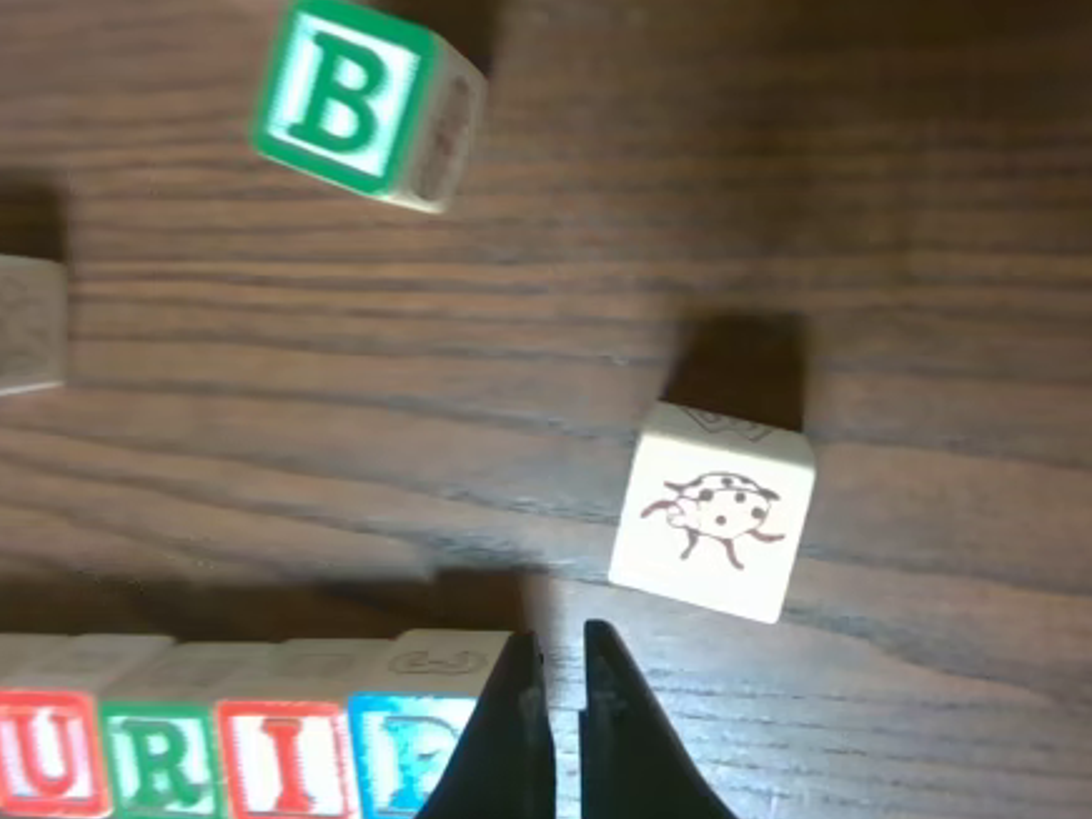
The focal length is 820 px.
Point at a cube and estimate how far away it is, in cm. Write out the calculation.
Location: (374, 96)
Opposite edges: (269, 69), (471, 137)
Size in the image = sqrt((471 - 269)^2 + (137 - 69)^2) = 213 px
Actual size ≈ 4.0 cm
Distance from the camera = focal length * actual size / size in the image = 820 * 4.0 / 213 = 15.4 cm
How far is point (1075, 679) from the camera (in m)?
0.16
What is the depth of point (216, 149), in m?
0.18
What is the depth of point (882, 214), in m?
0.15
